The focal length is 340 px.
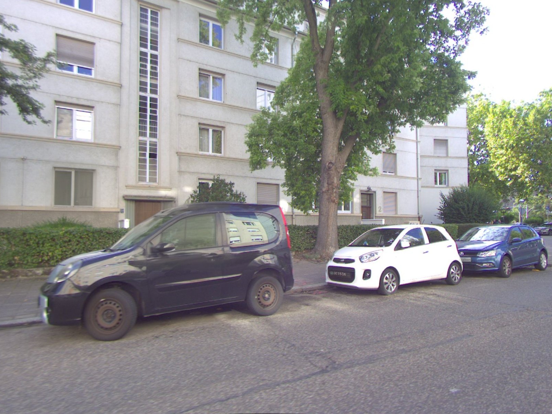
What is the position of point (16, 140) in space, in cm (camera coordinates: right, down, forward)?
(-1122, -278, 1439)

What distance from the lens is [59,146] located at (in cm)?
1525

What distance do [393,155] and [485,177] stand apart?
34.8 metres

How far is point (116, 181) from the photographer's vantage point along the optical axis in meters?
16.5

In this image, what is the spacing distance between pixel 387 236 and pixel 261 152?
6.65 metres

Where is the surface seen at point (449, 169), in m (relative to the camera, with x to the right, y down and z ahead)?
(17.88, -3.72, 35.67)

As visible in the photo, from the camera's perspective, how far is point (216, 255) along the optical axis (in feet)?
16.8

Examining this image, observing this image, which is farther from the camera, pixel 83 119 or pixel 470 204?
pixel 470 204

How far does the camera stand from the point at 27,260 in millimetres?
8652

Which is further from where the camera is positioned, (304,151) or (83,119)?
(83,119)

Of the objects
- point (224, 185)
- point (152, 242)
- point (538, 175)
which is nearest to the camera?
point (152, 242)

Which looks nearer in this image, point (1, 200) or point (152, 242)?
point (152, 242)

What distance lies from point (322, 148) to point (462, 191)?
60.0 ft

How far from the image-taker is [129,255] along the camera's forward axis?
449 cm

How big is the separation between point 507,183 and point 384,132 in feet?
162

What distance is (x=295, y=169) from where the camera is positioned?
14.2 metres

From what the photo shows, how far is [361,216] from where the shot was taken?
2616cm

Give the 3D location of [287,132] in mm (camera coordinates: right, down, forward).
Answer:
(413, -2664, 12648)

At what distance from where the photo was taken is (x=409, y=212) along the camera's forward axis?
92.2ft

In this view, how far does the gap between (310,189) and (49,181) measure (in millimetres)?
11636

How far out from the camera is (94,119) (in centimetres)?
1603

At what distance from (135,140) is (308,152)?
9.38m

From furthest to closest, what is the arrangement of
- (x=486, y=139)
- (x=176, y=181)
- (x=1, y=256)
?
1. (x=486, y=139)
2. (x=176, y=181)
3. (x=1, y=256)
